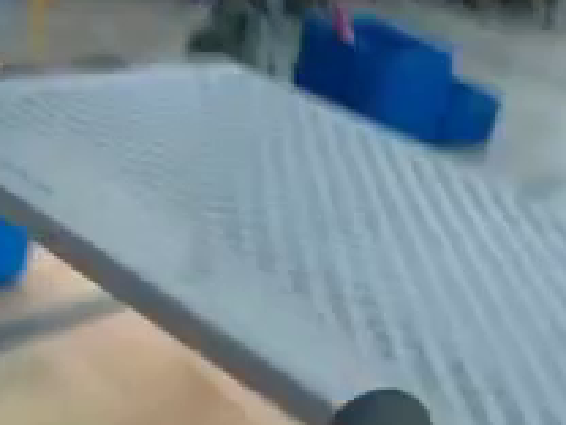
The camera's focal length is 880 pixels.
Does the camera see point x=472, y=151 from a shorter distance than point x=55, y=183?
no
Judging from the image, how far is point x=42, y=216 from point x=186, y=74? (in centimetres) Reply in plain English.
The Euclidean distance from point x=42, y=216 to point x=186, y=74 measures 19.4 cm.
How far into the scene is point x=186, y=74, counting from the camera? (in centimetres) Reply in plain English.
Point x=186, y=74 appears at a camera distance of 48.1 cm.
